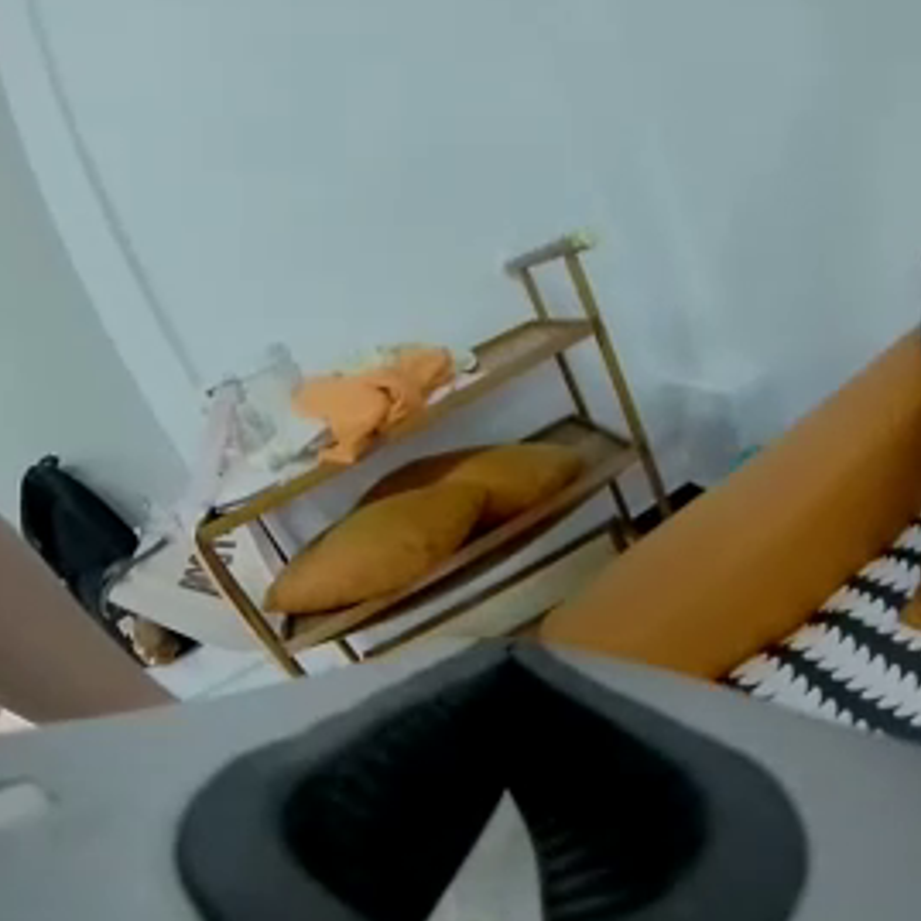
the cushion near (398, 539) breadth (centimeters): 12
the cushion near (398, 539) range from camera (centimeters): 67
